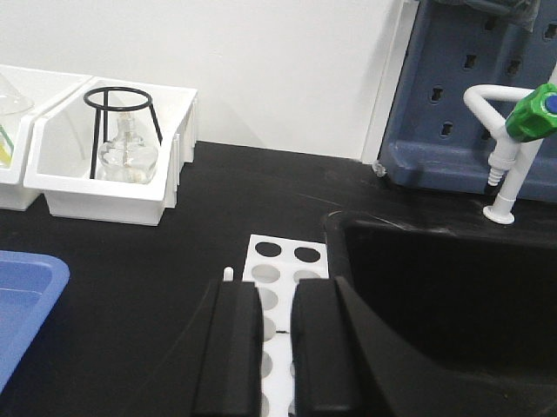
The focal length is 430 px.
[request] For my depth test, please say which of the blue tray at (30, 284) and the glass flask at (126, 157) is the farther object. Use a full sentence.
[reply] Seen from the camera, of the blue tray at (30, 284) and the glass flask at (126, 157) the further one is the glass flask.
